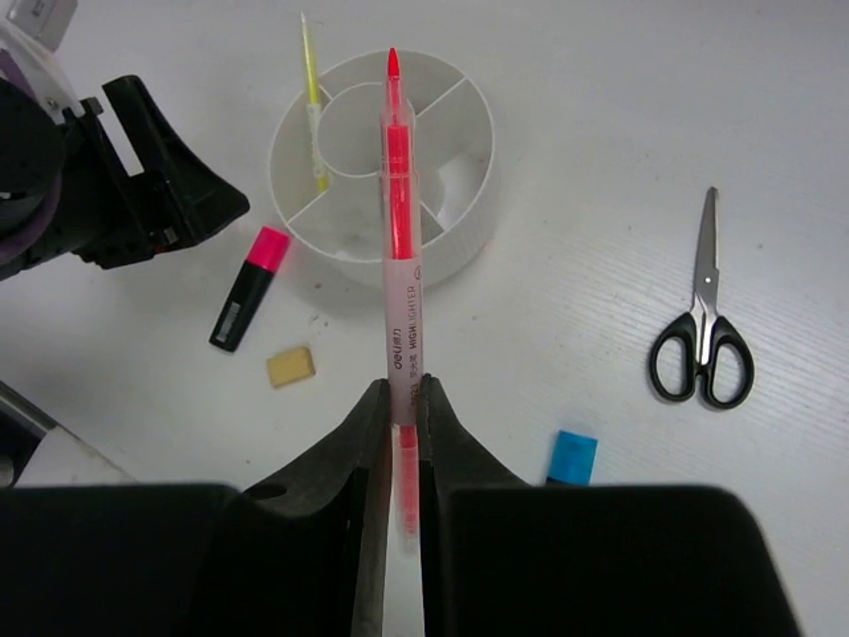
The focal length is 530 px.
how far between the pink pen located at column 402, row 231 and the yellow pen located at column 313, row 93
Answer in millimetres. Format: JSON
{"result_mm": 267}
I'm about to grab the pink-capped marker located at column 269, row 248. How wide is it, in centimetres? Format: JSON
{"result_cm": 2.6}
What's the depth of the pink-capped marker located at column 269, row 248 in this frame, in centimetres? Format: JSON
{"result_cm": 42.0}
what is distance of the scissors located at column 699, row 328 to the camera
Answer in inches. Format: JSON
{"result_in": 13.8}
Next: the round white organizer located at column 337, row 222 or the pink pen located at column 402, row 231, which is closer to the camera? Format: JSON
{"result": "pink pen"}
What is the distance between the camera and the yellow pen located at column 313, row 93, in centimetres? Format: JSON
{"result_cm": 34.4}
